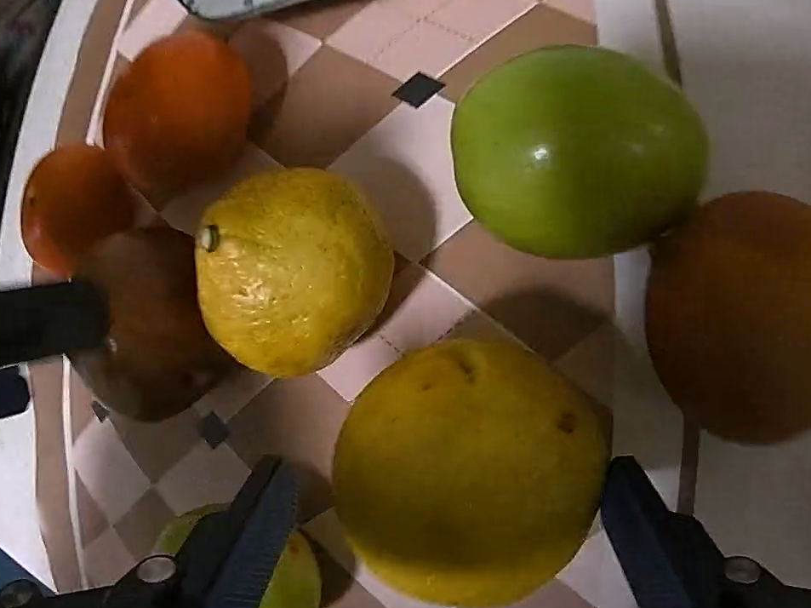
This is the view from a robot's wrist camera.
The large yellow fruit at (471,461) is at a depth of 9.7 cm.
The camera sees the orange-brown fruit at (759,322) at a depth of 8.2 cm.
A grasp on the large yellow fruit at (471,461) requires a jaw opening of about 5.7 cm.
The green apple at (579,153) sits 9.7 cm from the camera.
